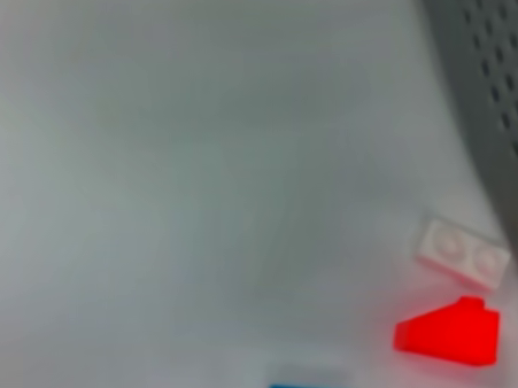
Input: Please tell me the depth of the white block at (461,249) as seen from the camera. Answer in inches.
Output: 10.9
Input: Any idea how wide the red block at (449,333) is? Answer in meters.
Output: 0.020
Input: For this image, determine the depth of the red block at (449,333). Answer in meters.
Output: 0.259
